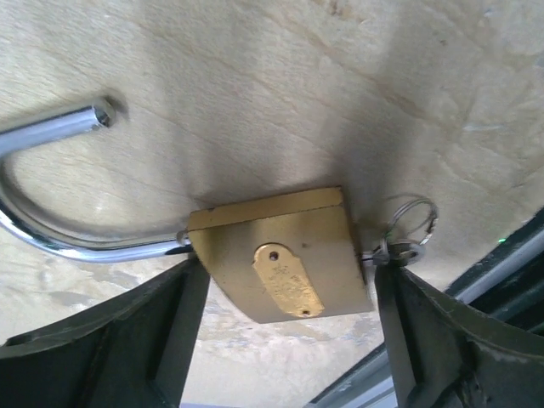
Question: Estimate how far from the lens the large brass padlock near (285, 246) is.
Answer: 11.5 cm

Question: Report the point-to-point distance between the large brass padlock near (285, 246) and the ringed key near (399, 251).
Answer: 4.8 cm

Question: What's the distance from my viewpoint to the point at (318, 323)?
Answer: 19.3 cm

Question: Give the 3D distance separating the point at (87, 110) and the point at (260, 290).
Answer: 7.8 cm

Question: Order the point at (87, 110) and the ringed key near (399, 251) by distance to the camera: which is closest?
Answer: the point at (87, 110)

